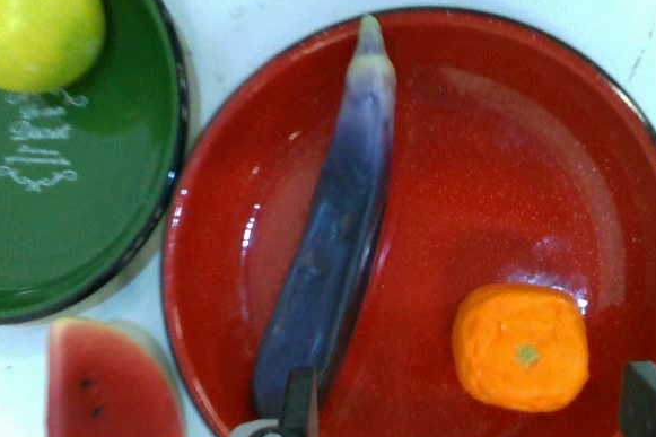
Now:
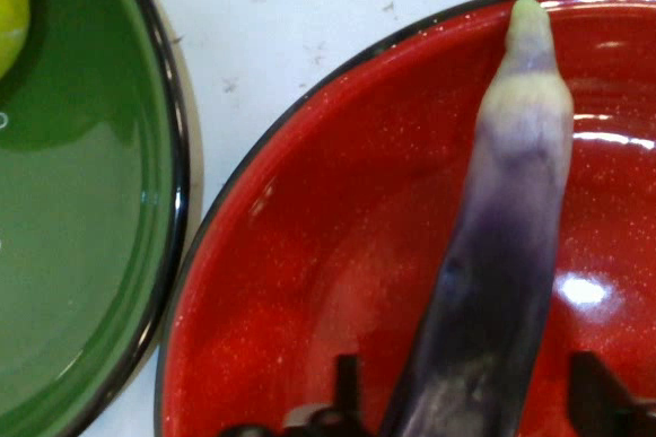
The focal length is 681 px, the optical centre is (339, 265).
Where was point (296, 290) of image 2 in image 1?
[250, 199]
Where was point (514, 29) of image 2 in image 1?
[360, 31]
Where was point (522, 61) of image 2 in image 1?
[364, 48]
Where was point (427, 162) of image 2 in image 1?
[331, 120]
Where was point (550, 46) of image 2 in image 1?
[379, 40]
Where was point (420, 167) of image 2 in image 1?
[327, 124]
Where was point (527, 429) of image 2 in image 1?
[386, 283]
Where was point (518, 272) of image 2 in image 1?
[361, 162]
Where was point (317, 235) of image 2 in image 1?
[265, 165]
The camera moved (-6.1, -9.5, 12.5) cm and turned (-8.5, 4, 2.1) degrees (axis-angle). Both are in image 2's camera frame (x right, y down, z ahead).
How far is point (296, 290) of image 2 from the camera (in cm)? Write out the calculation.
Same point in image 1: (250, 199)
Lens distortion: small
Without the rotation = (250, 199) rotated by (8.5, -4, -2.1) degrees = (194, 98)
Parallax in y = 98 - 290 = -192 px
Pixels from centre = 98 - 265 = -167 px
Depth = (focal length * move down - pixels from centre * move ahead) / parallax = (681 * (-9.5) - (-167) * 12.5) / (-192) = (-6469.5 - (-2087.5)) / (-192) = -4382 / (-192) = 22.8 cm
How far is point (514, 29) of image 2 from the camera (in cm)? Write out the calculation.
Same point in image 1: (360, 31)
Lens distortion: small
Without the rotation = (360, 31) rotated by (8.5, -4, -2.1) degrees = (301, -89)
Parallax in x = 301 - 514 = -213 px
Pixels from centre = 301 - 339 = -38 px
Depth = (focal length * move right - pixels from centre * move ahead) / parallax = (681 * (-6.1) - (-38) * 12.5) / (-213) = (-4154.1 - (-475)) / (-213) = -3679.1 / (-213) = 17.3 cm
